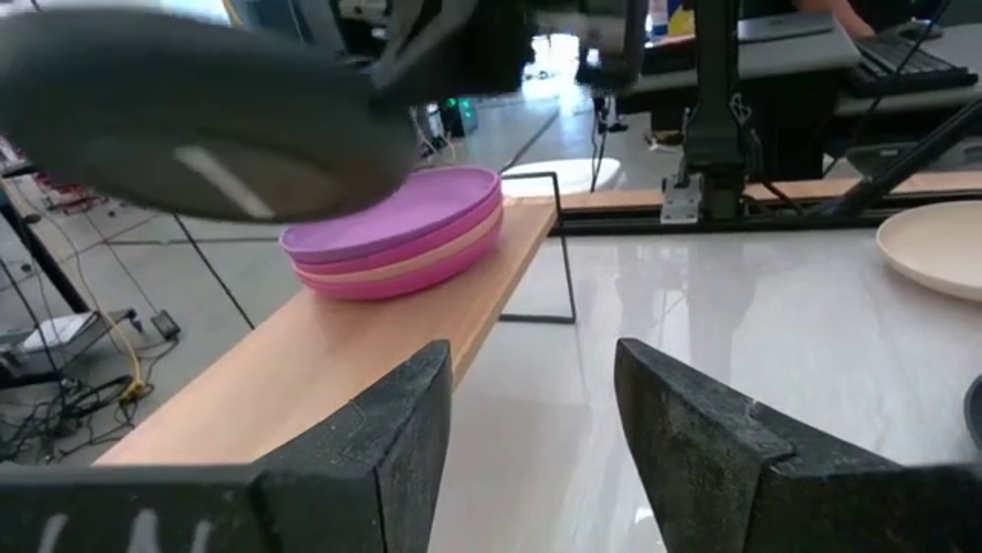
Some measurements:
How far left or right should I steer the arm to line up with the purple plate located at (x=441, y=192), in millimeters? left by 63
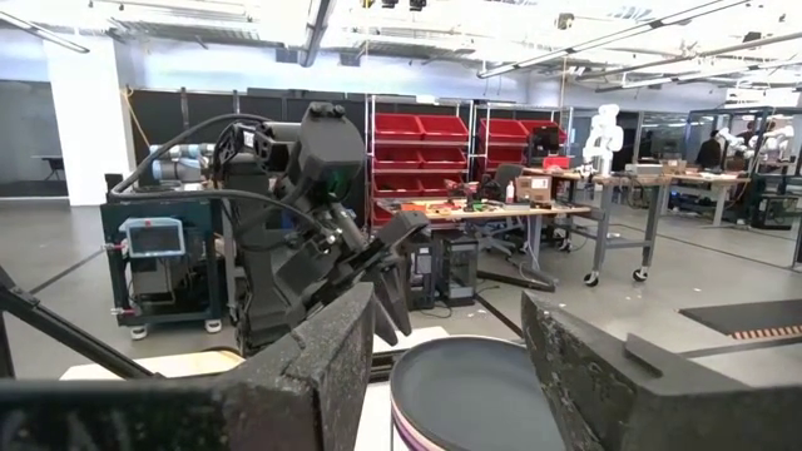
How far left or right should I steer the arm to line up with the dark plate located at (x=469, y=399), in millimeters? right by 52
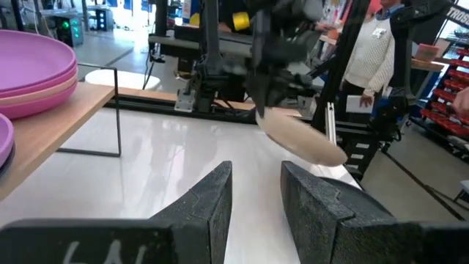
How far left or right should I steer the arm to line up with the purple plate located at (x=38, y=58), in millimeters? left by 288
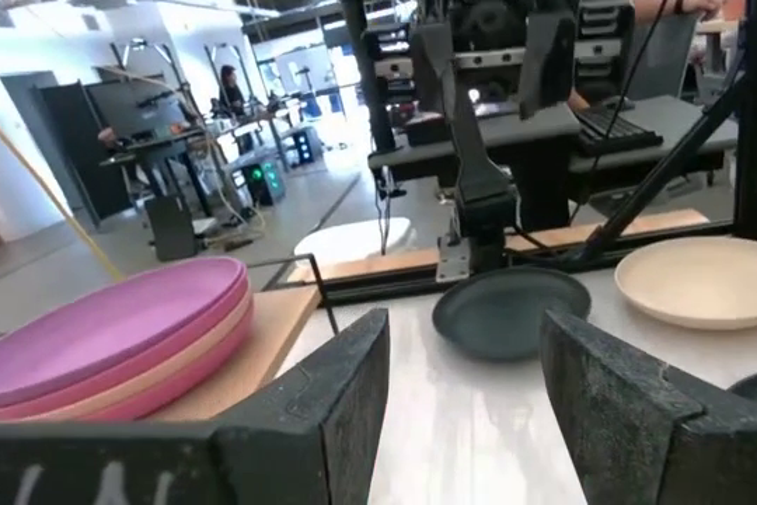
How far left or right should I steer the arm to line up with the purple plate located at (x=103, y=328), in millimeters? left by 282
